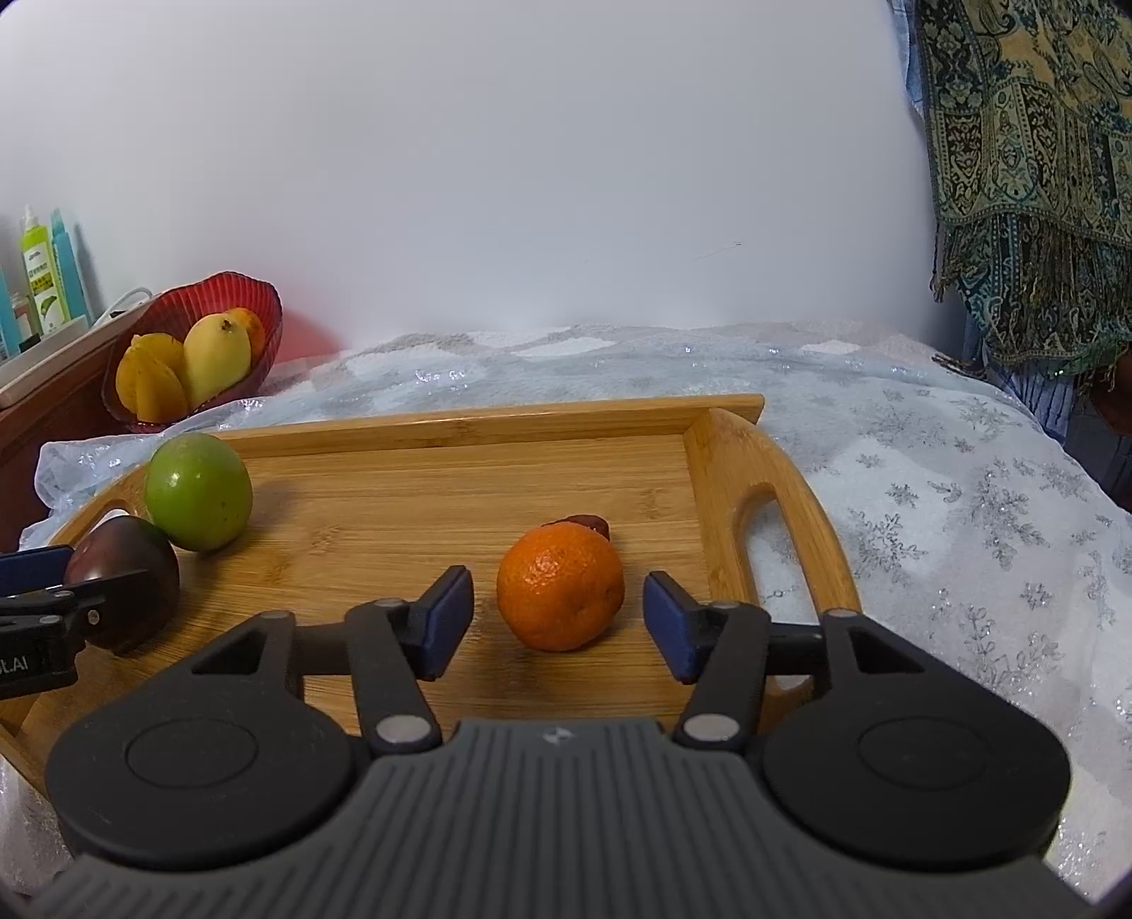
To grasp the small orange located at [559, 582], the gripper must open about 3.8 cm.
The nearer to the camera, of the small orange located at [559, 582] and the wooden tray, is the small orange.
